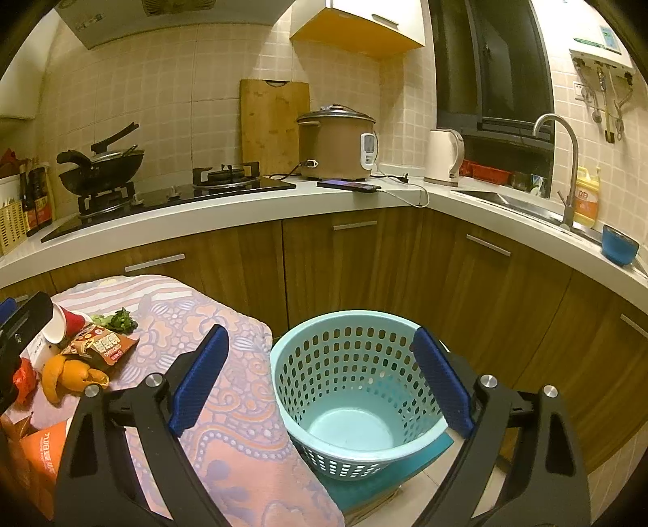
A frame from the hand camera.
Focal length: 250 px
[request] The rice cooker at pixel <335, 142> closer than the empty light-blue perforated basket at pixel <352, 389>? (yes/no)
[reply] No.
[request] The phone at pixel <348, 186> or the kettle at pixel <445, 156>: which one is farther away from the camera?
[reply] The kettle.
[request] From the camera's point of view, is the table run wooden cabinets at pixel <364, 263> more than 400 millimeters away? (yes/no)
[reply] Yes.
